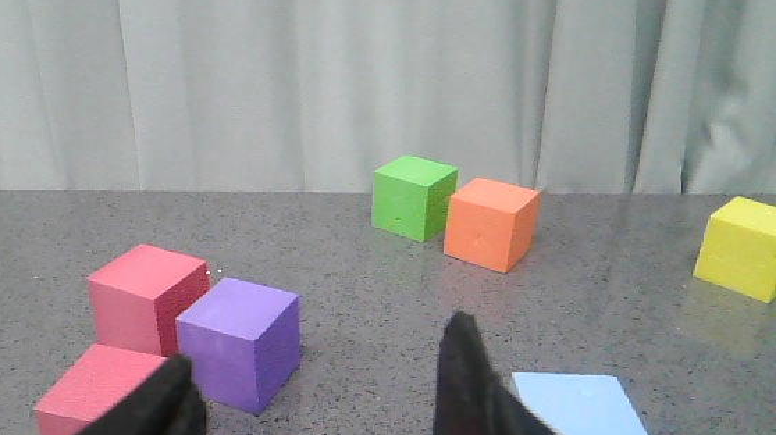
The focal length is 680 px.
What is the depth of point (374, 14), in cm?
69.9
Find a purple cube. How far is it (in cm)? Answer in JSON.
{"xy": [239, 331], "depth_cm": 43.2}
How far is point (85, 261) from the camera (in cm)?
63.6
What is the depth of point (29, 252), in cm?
65.3
